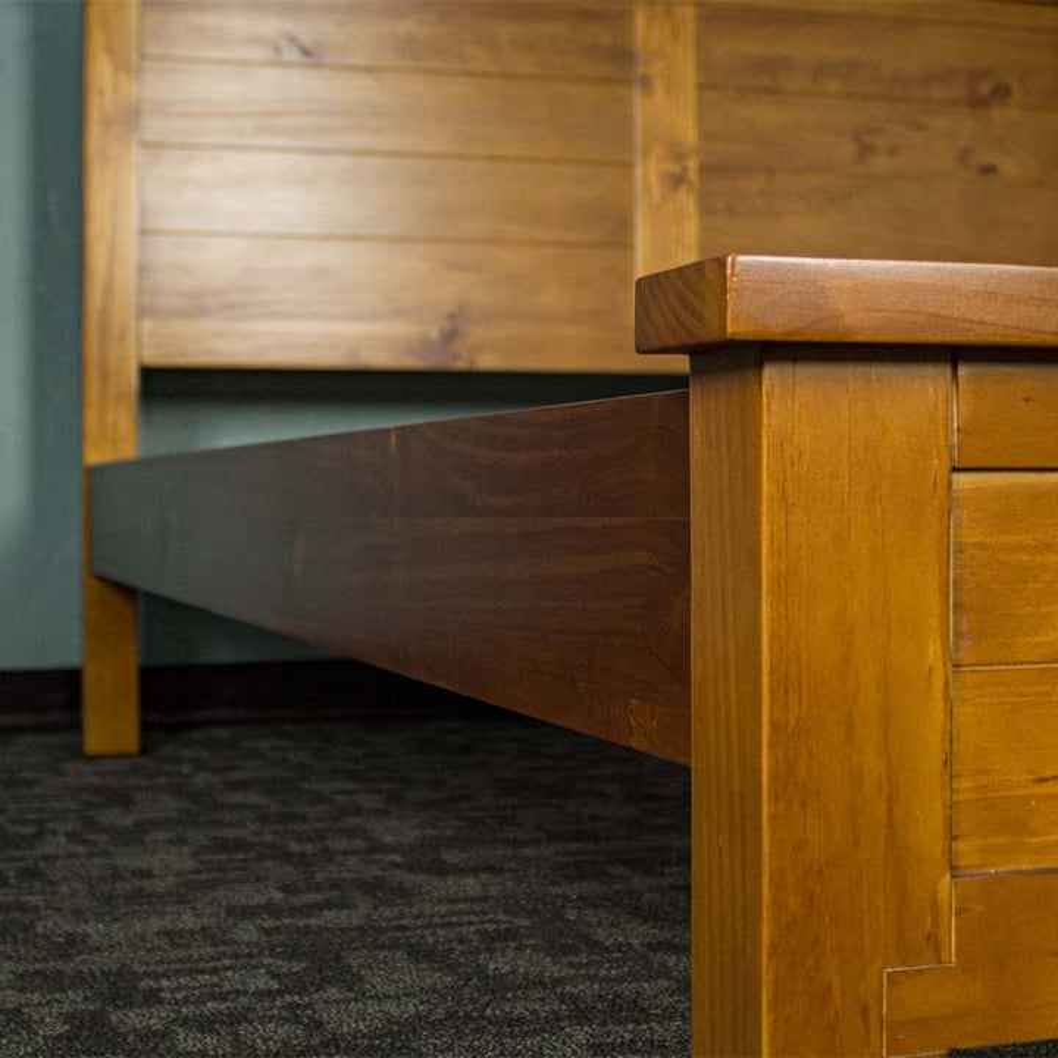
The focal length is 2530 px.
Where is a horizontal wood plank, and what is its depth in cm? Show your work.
Pixel: (445, 556)
Edge pixels: (93, 507), (688, 587)
Size in pixels = sqrt((688 - 93)**2 + (587 - 507)**2) = 600 px
Actual size ~ 47.8 cm
Depth = focal length * actual size / size in pixels = 2530 * 47.8 / 600 = 201.6 cm
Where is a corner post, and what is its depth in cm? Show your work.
Pixel: (820, 689)
Edge pixels: (808, 1054), (826, 348)
Size in pixels = sqrt((826 - 808)**2 + (1054 - 348)**2) = 706 px
Actual size ~ 39.1 cm
Depth = focal length * actual size / size in pixels = 2530 * 39.1 / 706 = 140.1 cm
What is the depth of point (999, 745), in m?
1.433
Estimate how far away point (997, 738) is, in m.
1.433
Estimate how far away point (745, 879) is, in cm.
140.8
